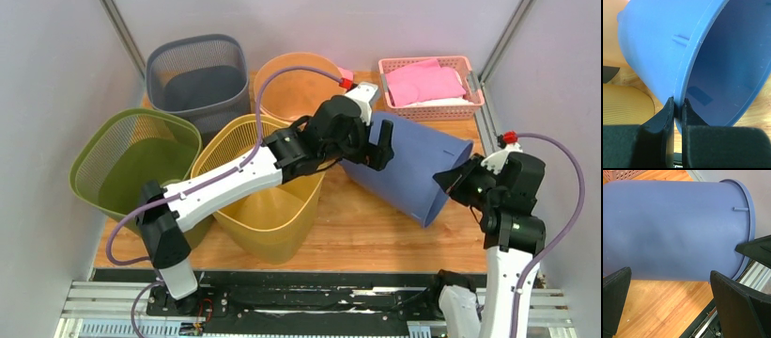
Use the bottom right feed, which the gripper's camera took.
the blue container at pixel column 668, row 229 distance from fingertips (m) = 0.090
